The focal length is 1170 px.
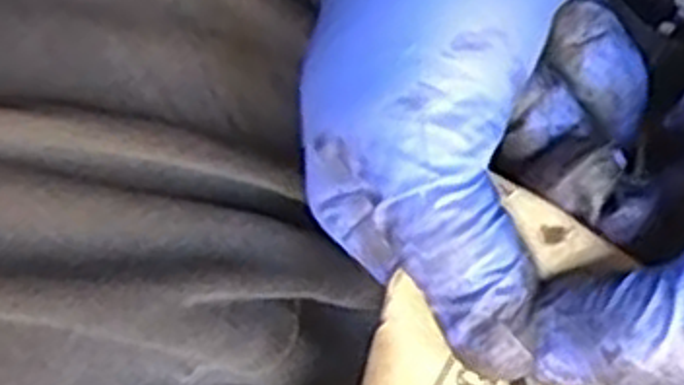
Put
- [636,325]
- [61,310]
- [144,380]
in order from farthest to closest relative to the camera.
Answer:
[144,380]
[61,310]
[636,325]

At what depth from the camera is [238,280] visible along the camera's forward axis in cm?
31.9

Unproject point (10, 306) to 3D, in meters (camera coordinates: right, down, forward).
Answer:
(-0.081, 0.028, 0.278)

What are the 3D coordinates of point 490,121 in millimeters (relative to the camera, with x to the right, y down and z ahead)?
(33, -16, 267)

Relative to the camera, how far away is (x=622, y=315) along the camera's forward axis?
0.816ft

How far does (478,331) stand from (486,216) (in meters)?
0.03

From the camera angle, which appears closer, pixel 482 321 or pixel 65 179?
pixel 482 321

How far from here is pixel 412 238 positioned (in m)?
0.27

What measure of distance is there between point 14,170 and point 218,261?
62 millimetres

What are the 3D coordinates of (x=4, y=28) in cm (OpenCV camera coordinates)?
(-9.2, -4.5, 31.3)

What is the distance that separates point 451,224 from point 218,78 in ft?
0.33

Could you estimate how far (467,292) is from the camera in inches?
10.52

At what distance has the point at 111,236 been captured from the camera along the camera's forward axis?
299 millimetres

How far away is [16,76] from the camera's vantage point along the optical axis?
0.30 metres

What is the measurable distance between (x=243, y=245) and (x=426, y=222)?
0.07 m

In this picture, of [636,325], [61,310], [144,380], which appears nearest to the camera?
[636,325]

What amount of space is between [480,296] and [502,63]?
5.3 centimetres

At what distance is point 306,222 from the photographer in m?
0.34

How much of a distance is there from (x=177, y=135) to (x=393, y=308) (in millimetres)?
76

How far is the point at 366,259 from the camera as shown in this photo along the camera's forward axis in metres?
0.31

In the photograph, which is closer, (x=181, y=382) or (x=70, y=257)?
(x=70, y=257)

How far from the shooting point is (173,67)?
0.33 metres

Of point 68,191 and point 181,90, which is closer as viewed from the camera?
point 68,191
